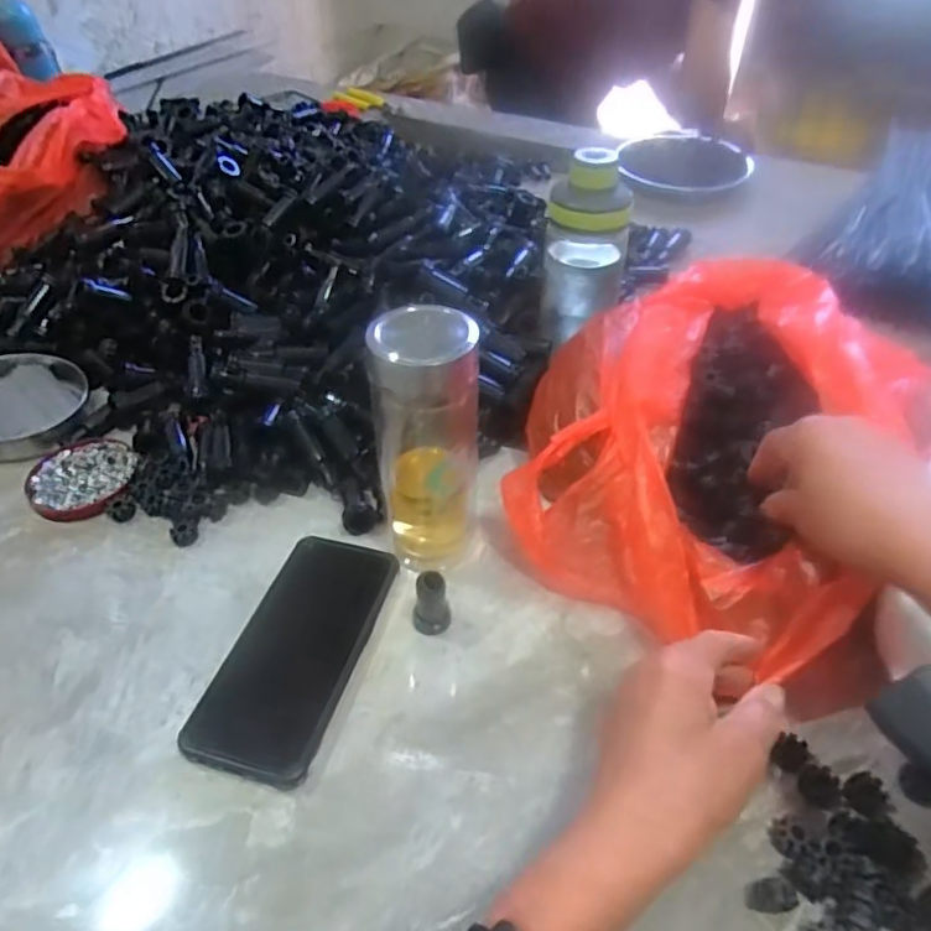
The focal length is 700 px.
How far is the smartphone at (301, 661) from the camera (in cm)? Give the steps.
Opposite edges: (341, 541), (232, 772)
Physical size across the view ≈ 16.1 cm
Size in pixels = √((341 − 232)² + (772 − 541)²) = 255 px
Depth = focal length × physical size / size in pixels = 700 × 16.1 / 255 = 44.2 cm
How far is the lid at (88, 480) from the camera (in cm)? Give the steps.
Opposite edges: (26, 497), (140, 459)
Physical size across the view ≈ 9.5 cm
Size in pixels = √((140 − 26)² + (497 − 459)²) = 120 px
Depth = focal length × physical size / size in pixels = 700 × 9.5 / 120 = 55.4 cm
